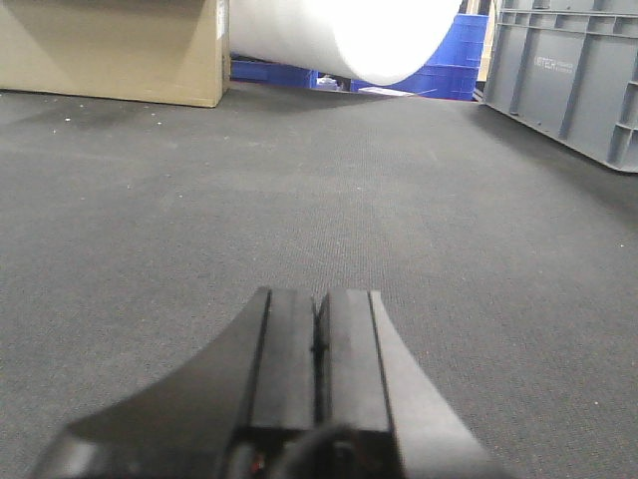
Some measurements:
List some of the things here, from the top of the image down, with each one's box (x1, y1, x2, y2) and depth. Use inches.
1. gray plastic crate: [484, 0, 638, 173], 35.3 in
2. white cylindrical roll: [230, 0, 460, 85], 43.1 in
3. cardboard box: [0, 0, 230, 107], 37.7 in
4. blue plastic crate: [427, 14, 488, 67], 59.0 in
5. blue plastic crate: [231, 60, 318, 88], 52.1 in
6. blue plastic crate: [351, 65, 478, 101], 61.1 in

